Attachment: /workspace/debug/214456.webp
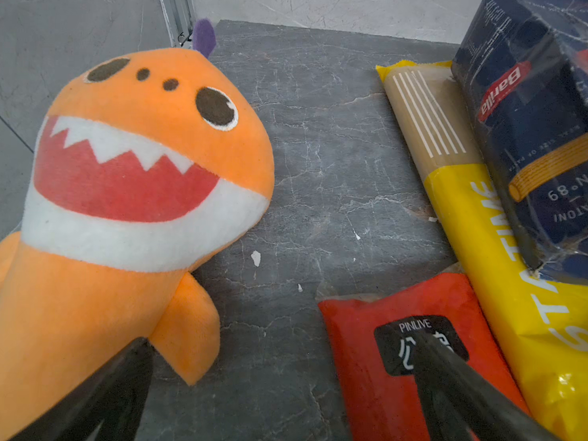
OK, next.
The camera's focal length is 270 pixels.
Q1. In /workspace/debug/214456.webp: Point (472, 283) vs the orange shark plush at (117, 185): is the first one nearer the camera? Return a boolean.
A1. False

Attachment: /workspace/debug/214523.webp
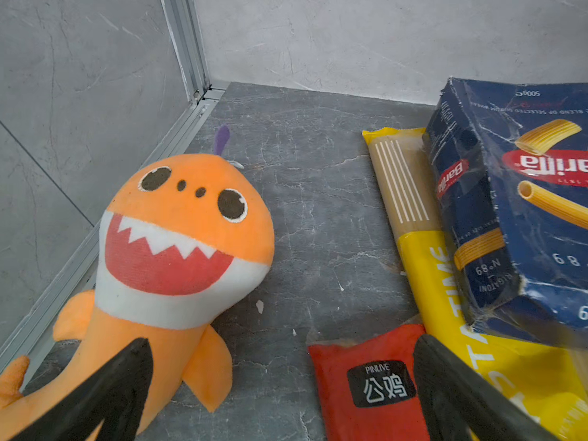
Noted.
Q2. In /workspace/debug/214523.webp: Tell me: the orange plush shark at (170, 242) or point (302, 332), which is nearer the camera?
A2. The orange plush shark at (170, 242), it seems.

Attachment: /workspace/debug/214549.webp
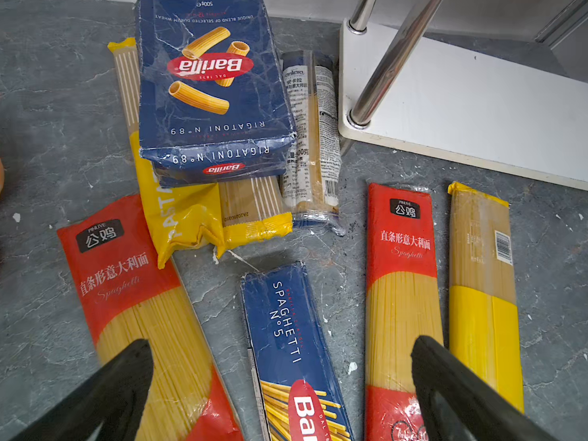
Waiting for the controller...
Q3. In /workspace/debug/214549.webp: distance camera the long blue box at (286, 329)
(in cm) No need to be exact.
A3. Around 26 centimeters.

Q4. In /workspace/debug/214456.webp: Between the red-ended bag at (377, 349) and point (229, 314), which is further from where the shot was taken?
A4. I think point (229, 314).

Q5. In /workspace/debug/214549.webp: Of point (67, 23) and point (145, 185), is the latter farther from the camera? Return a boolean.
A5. False

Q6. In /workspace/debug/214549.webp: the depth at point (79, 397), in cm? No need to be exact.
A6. It's roughly 7 centimeters from the lens.

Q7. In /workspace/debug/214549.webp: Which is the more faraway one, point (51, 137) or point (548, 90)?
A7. Point (548, 90).

